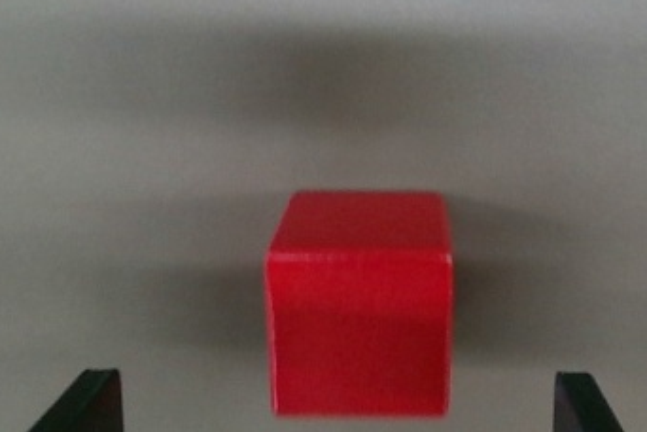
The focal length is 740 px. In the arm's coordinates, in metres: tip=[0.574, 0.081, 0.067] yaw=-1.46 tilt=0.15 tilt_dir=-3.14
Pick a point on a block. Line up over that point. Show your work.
Block: at (360, 302)
Where the gripper would land: (348, 321)
Error right in the picture ≈ 0.003 m
Error up in the picture ≈ 0.005 m
Picture right, in the arm's axes = (cos(yaw), sin(yaw)) = (cos(-1.46), sin(-1.46)) = (0.111, -0.994)
Picture up, in the arm's axes = (-sin(yaw), cos(yaw)) = (0.994, 0.111)
Move = error right × picture right + error up × picture up = 0.003 × (0.111, -0.994) + 0.005 × (0.994, 0.111) = (0.005, -0.002) m
Target = tip + move = (0.574, 0.081) + (0.005, -0.002) = (0.579, 0.079) m
Distance to move = √(0.005² + (-0.002)²) = 0.005 m
Already lined up (within 0.02 m)? 0.005 < 0.02, so yes
